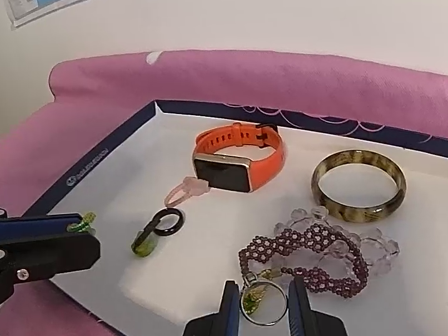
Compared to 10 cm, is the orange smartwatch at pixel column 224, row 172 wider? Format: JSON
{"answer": false}
